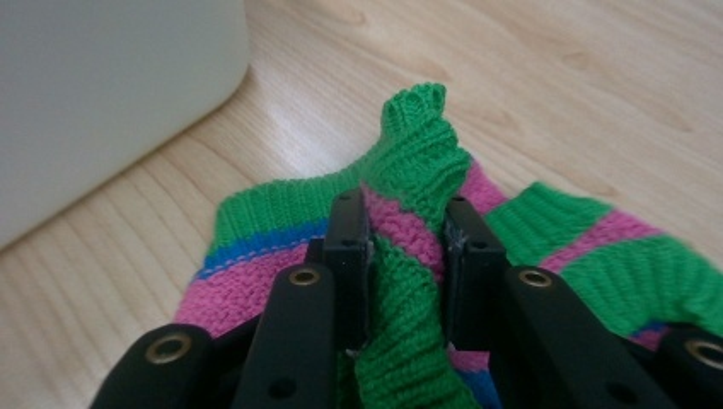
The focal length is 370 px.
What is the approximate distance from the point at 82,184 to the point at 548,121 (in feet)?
0.593

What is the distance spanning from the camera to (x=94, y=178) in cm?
12.1

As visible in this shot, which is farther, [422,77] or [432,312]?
[422,77]

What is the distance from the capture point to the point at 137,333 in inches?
4.33

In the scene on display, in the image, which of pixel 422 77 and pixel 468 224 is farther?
pixel 422 77

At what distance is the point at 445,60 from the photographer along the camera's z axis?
0.173 metres

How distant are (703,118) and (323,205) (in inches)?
7.43

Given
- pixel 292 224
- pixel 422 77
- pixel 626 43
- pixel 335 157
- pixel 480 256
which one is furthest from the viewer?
pixel 626 43

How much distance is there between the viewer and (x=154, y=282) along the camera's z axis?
0.384ft

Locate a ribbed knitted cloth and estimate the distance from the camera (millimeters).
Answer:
(410, 161), 96 millimeters

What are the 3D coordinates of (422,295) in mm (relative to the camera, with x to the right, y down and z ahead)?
(13, 20, 82)

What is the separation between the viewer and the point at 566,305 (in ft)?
0.197

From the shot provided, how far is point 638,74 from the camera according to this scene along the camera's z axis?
0.601 feet

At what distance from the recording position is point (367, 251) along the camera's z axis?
0.261 feet

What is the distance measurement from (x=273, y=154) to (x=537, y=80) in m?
0.127

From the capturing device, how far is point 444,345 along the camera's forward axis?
0.274 feet

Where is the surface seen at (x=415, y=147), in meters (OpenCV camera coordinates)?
(0.014, -0.015, 0.097)

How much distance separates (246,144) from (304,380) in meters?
0.112
